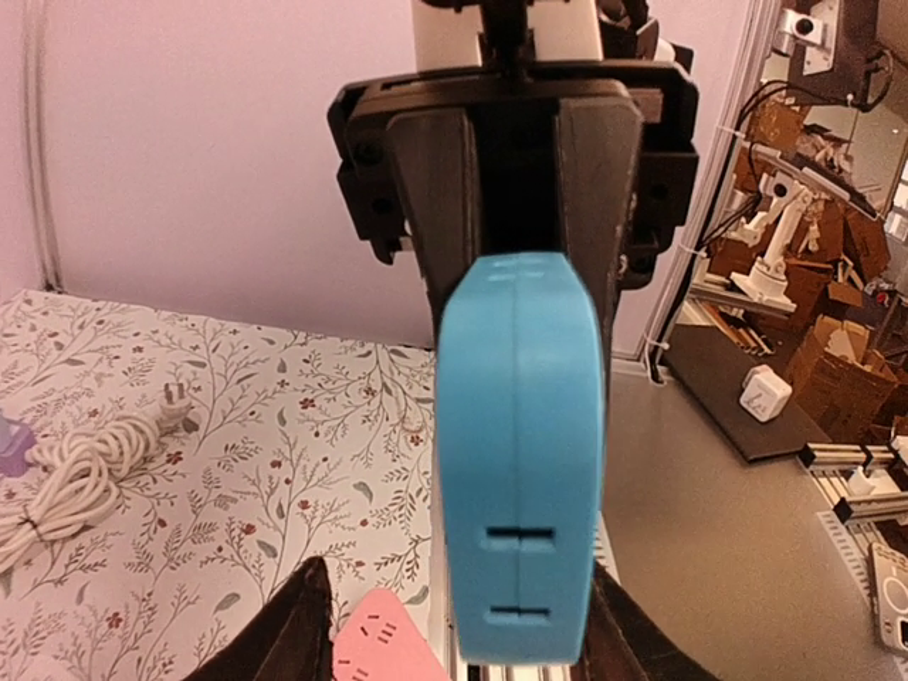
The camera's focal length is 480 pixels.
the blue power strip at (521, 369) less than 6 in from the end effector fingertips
yep
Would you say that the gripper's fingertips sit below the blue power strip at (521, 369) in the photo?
yep
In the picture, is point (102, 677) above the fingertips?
nope
